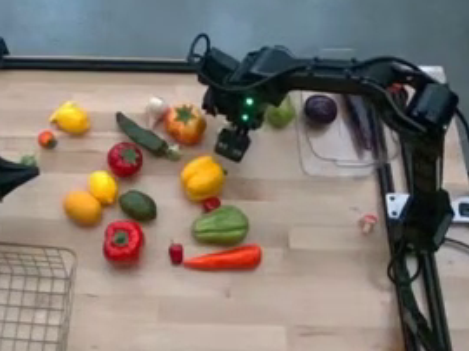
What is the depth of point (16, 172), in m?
0.916
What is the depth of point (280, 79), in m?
0.847
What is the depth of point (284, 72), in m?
0.842
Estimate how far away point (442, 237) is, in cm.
95.3
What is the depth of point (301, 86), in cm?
83.7
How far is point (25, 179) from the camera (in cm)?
90.8
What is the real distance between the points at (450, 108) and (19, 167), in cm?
64.6
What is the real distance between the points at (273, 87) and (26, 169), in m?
0.419
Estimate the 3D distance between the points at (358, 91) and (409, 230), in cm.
31.8
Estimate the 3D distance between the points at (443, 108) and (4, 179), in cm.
65.2
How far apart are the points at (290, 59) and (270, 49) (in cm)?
4.7
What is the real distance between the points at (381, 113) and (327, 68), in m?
0.101
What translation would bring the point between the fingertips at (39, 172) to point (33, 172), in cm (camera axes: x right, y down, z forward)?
-0.7, 0.0, -0.7
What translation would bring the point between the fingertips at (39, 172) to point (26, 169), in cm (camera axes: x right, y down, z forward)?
-1.8, -0.6, -0.8
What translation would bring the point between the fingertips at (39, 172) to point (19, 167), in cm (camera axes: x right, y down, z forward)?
-3.0, -0.9, -0.9
